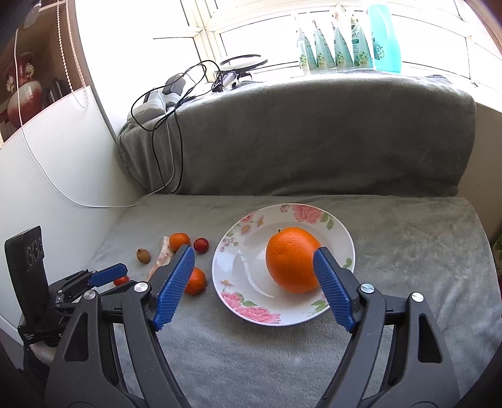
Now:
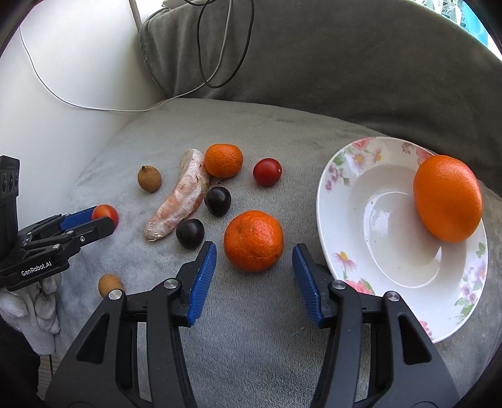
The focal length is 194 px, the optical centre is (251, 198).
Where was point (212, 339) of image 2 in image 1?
[177, 329]
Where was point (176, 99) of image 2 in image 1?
[152, 195]
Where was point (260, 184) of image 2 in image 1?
[198, 252]
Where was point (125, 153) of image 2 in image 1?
[125, 239]
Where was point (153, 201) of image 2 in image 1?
[147, 268]
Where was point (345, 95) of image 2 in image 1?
[253, 177]
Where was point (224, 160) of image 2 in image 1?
[178, 243]
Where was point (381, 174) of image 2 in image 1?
[264, 232]
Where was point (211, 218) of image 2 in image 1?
hidden
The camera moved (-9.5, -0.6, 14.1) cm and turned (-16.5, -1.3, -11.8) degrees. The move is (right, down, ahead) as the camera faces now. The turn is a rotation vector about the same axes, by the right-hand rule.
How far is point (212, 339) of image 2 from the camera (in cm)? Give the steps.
In image 1: (177, 329)
Lens distortion: too large to triangulate
Depth ~ 10.1 cm
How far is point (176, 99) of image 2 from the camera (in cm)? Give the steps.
In image 1: (152, 195)
Lens distortion: too large to triangulate
Depth ~ 33.4 cm
